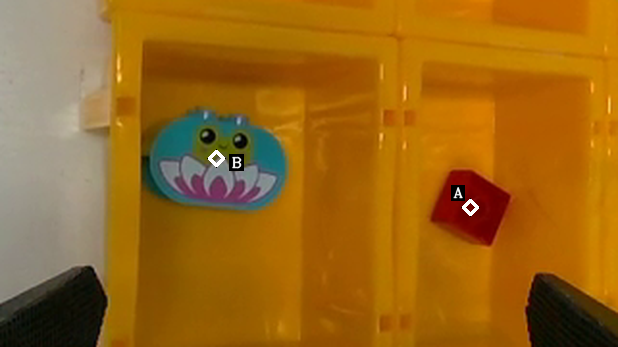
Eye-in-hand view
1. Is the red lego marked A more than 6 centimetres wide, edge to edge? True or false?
False.
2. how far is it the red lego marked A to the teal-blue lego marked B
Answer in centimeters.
14.8 centimetres.
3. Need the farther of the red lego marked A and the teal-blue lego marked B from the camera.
The red lego.
